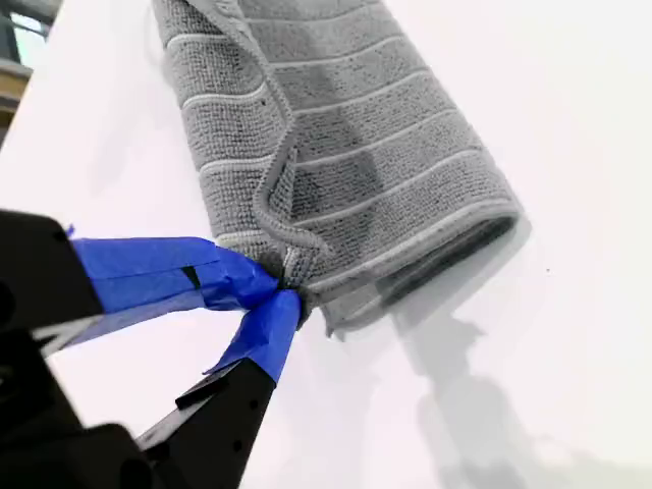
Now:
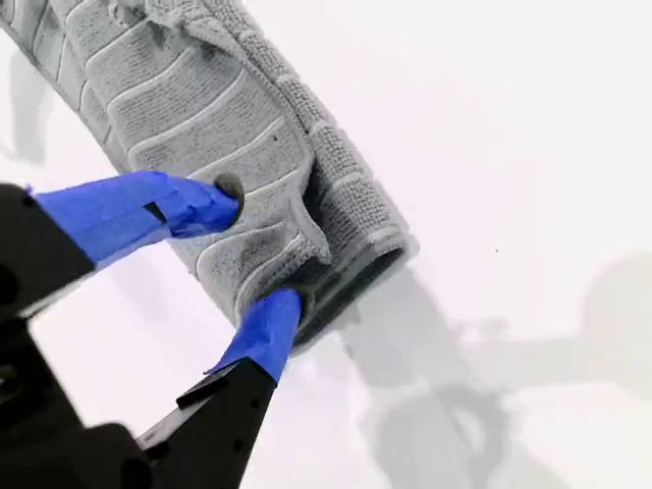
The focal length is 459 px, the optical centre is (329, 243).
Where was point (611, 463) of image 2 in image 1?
out of view
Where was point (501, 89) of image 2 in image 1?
[590, 144]
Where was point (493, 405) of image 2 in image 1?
[521, 423]
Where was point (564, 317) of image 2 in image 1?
[604, 354]
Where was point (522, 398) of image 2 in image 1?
[549, 421]
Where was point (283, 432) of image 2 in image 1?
[323, 406]
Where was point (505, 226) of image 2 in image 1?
[568, 263]
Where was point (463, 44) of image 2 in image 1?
[564, 101]
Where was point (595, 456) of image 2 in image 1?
out of view
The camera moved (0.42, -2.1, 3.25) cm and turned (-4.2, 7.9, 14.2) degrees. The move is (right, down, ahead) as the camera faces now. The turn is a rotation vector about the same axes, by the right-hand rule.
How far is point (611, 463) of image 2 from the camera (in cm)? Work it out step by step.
Same point in image 1: out of view, so can't triangulate
Estimated depth ≈ 16.6 cm
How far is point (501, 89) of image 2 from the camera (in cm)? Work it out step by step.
Same point in image 1: (590, 144)
Lens distortion: small
With the camera's turn undone = (590, 144) rotated by (4.2, -7.9, -14.2) degrees = (483, 64)
Shift in y = 64 − 89 = -25 px
Pixels from centre = 64 − 243 = -179 px
Depth = (focal length × move down − pixels from centre × move ahead) / shift = (459 × (-2.1) − (-179) × 3.25) / (-25) = (-963.9 − (-581.75)) / (-25) = -382.15 / (-25) = 15.3 cm
